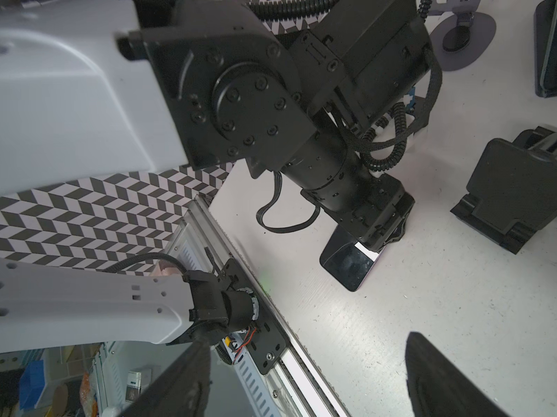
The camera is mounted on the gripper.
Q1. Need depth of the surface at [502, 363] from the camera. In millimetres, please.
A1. 211

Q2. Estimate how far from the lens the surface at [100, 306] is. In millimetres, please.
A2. 221

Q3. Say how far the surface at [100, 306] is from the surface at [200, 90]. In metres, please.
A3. 0.213

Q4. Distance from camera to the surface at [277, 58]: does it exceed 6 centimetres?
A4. yes

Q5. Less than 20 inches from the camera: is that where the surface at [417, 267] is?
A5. yes

